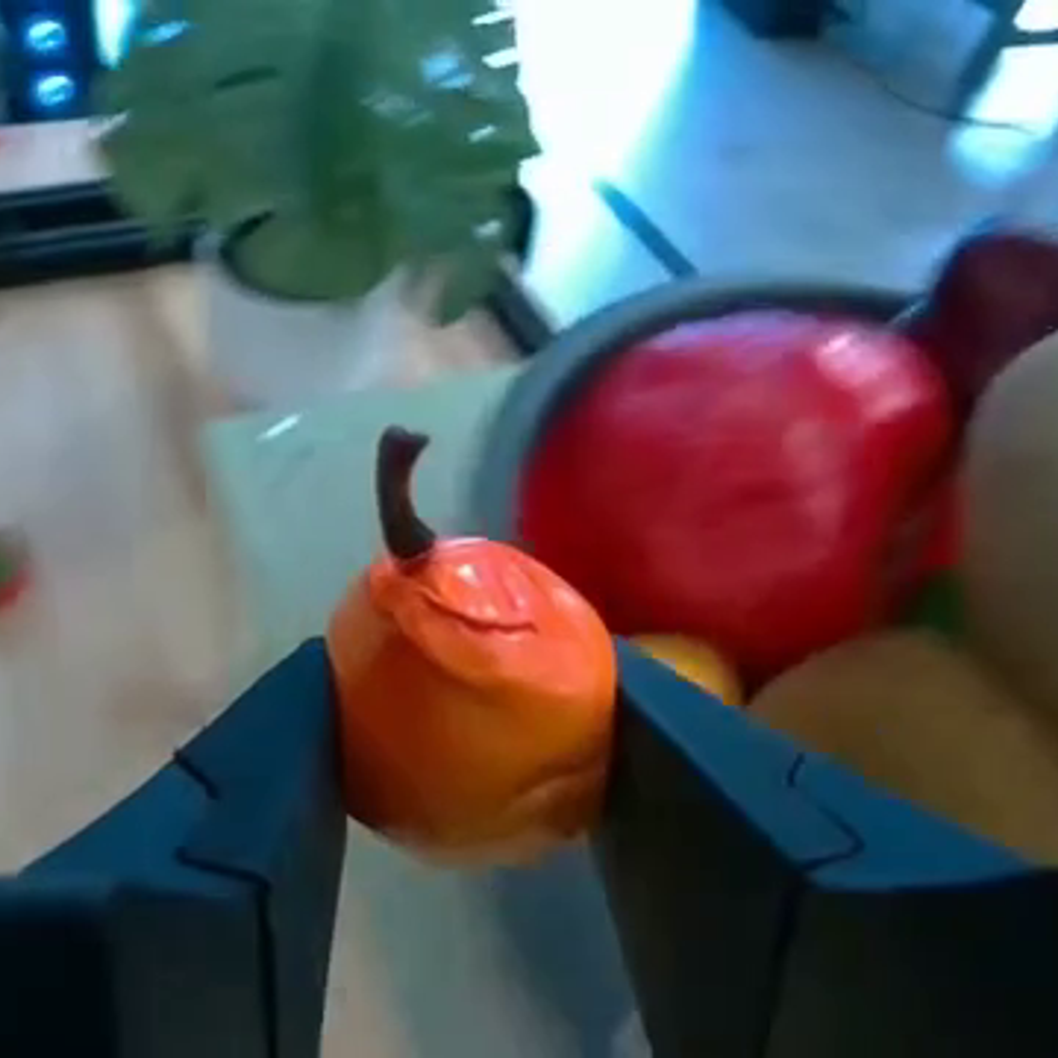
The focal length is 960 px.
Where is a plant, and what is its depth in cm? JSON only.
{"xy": [318, 130], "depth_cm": 33.4}
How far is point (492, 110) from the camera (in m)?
0.36
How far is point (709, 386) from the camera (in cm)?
18.5
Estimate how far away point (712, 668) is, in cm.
17.9
